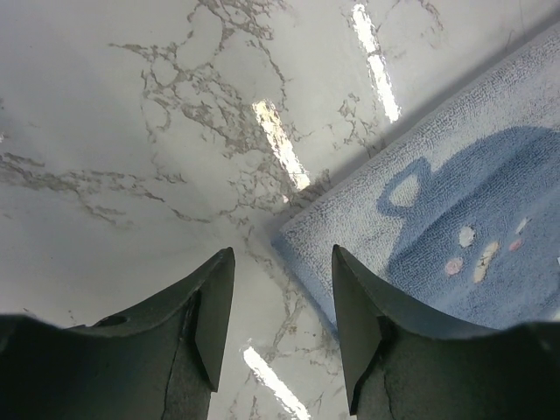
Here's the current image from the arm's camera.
### Estimate depth: the surface at x=192, y=172. Answer in a sentence.
The camera sees the surface at x=192, y=172 at a depth of 14.4 centimetres.

### Give the depth of the surface at x=226, y=249 relative to the camera. Answer in a sentence.
From the lens, the surface at x=226, y=249 is about 13.6 centimetres away.

### Depth estimate for the surface at x=217, y=179, please. Answer in a sentence.
In camera coordinates, the surface at x=217, y=179 has a depth of 14.9 centimetres.

### Depth reading at the surface at x=111, y=153? Answer in a sentence.
The surface at x=111, y=153 appears at a camera distance of 13.0 centimetres.

### For this image, determine the depth of the surface at x=294, y=130. Answer in a sentence.
The distance between the lens and the surface at x=294, y=130 is 15.7 centimetres.

### How far is the surface at x=294, y=130 to the surface at x=226, y=249? Answer in a sentence.
The vector from the surface at x=294, y=130 to the surface at x=226, y=249 has a length of 6.2 centimetres.

### If I'm looking through this camera, how far away is the surface at x=306, y=81? Answer in a sentence.
The scene depth at the surface at x=306, y=81 is 15.2 centimetres.

